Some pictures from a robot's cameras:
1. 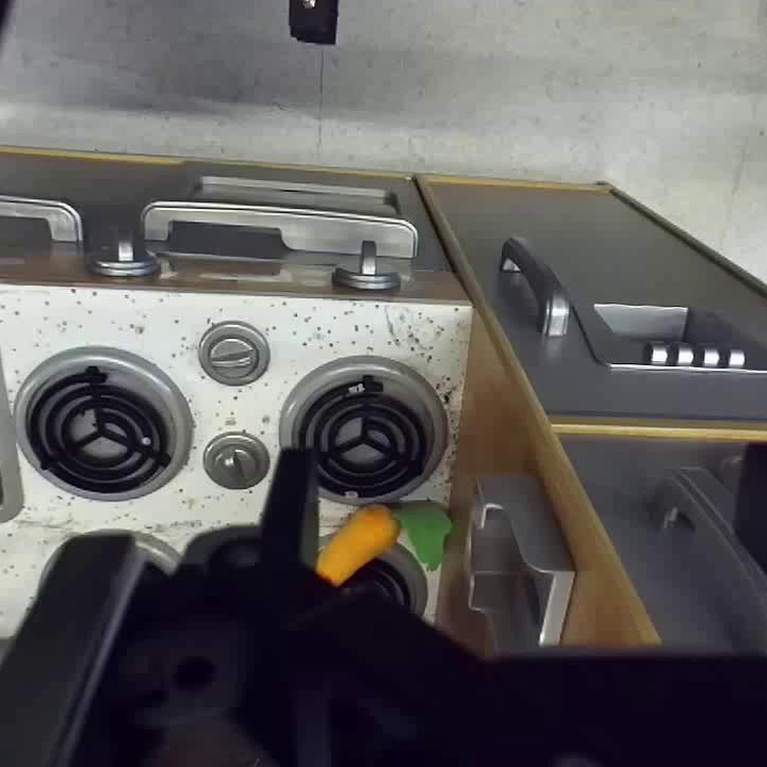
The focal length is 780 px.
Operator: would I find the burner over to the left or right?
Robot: Left
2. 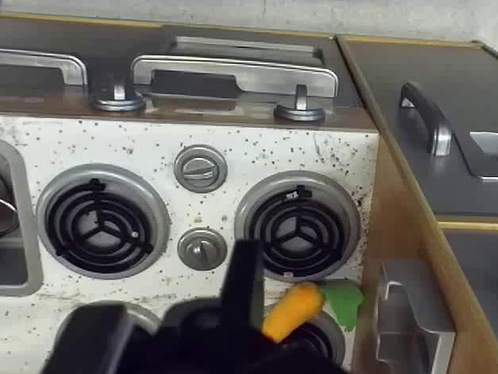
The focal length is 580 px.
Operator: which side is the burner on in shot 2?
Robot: Left
